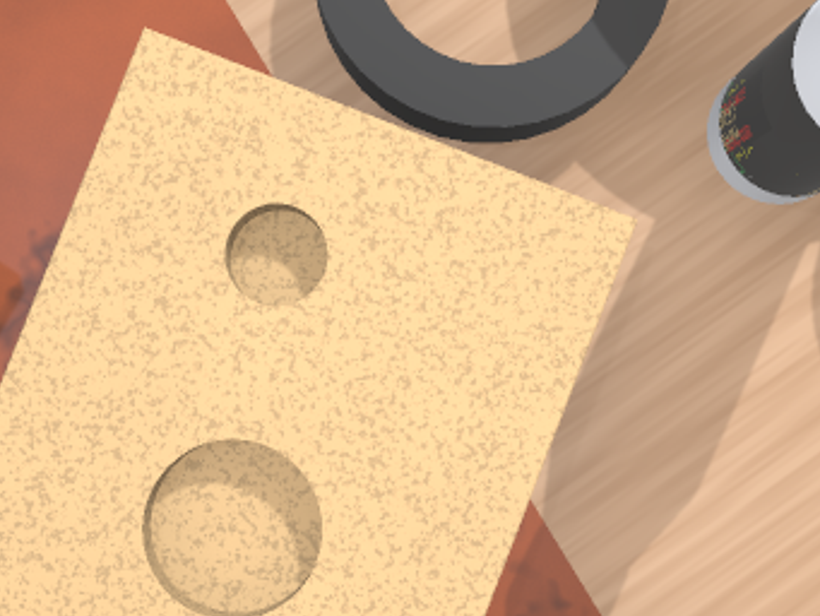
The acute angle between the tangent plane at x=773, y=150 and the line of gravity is 0 deg.
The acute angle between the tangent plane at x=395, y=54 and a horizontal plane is 0 deg.
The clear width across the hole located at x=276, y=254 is 3 centimetres.
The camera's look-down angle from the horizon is 86 deg.
